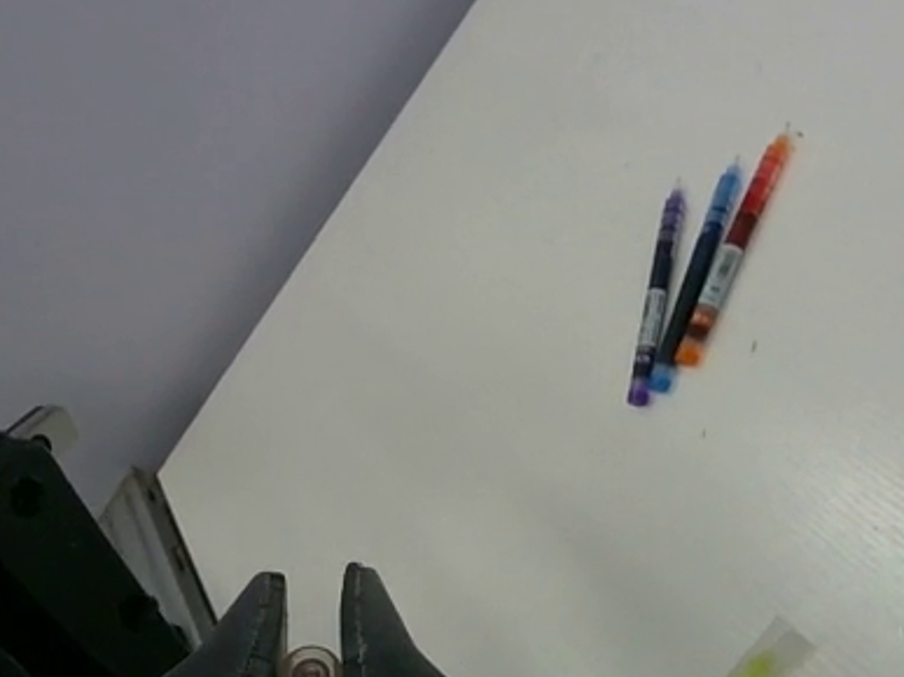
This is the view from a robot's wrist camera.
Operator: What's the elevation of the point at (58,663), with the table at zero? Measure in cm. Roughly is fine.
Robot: 27
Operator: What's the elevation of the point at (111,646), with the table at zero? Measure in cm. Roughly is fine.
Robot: 26
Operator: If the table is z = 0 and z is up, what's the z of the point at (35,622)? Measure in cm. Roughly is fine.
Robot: 27
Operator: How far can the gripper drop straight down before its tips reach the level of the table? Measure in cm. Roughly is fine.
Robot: 25
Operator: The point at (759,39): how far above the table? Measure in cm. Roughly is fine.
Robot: 0
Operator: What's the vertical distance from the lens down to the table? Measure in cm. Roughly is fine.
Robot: 35
